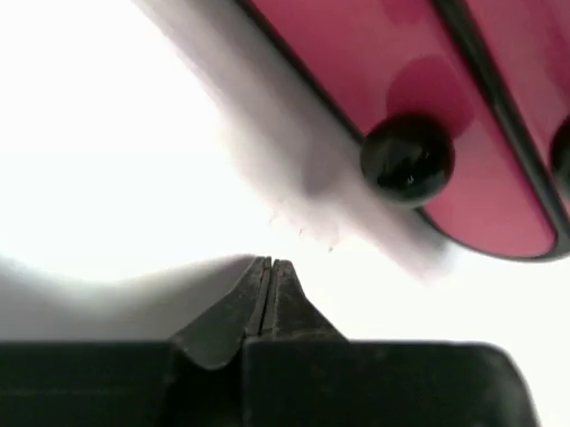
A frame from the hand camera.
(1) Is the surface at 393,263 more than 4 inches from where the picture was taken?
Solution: yep
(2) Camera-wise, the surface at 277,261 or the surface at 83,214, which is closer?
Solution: surface at 83,214
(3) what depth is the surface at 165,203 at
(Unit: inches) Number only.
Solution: 5.1
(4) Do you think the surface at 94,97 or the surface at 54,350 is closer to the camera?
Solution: surface at 54,350
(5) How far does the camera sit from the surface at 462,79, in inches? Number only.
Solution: 4.8
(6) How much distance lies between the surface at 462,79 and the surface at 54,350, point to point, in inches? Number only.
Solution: 4.8
